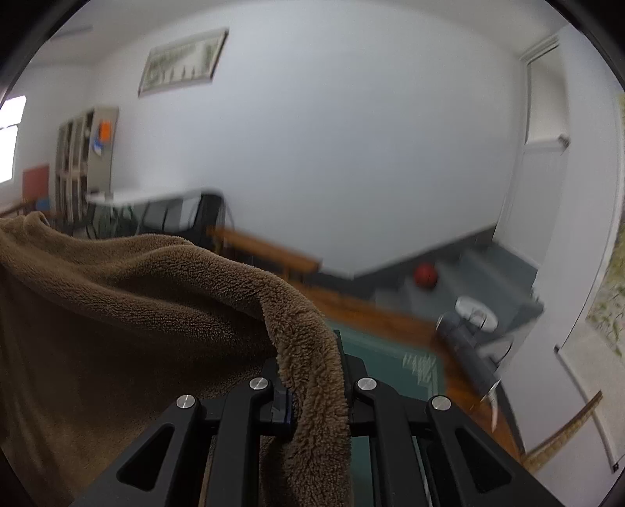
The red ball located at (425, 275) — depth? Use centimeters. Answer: 151.1
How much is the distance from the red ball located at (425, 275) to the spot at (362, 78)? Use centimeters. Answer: 147.7
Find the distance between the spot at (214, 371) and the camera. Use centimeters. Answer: 10.6
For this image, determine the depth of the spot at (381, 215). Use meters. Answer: 1.607
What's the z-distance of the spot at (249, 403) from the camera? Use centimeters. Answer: 6.7
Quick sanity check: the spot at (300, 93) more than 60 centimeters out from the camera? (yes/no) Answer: yes
